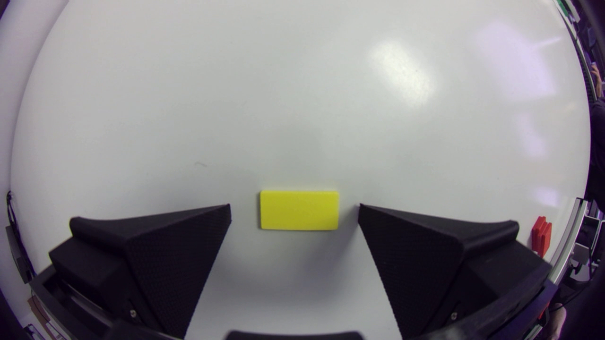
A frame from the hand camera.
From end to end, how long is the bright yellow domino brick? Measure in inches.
Approximately 1.7 in.
